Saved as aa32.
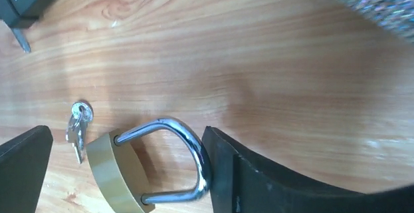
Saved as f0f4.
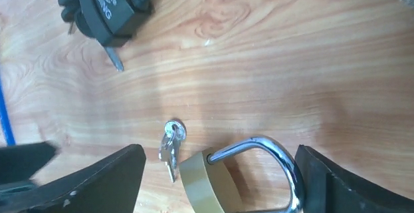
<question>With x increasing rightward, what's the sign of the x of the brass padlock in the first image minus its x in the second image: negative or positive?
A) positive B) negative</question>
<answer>B</answer>
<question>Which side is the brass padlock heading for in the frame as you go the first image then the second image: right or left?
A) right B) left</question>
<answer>A</answer>
